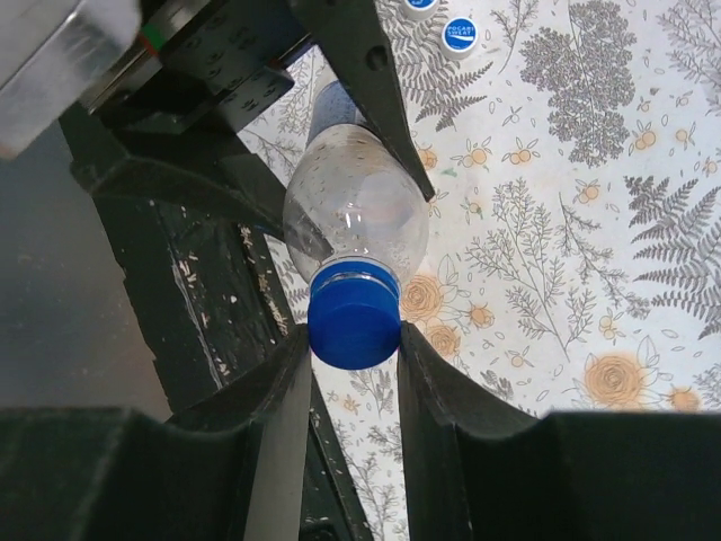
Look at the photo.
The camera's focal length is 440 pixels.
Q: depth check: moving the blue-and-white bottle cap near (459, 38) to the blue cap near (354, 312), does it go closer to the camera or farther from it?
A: Closer.
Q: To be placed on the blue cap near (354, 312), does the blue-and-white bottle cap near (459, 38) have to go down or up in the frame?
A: Down.
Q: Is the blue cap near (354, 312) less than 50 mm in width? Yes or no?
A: Yes.
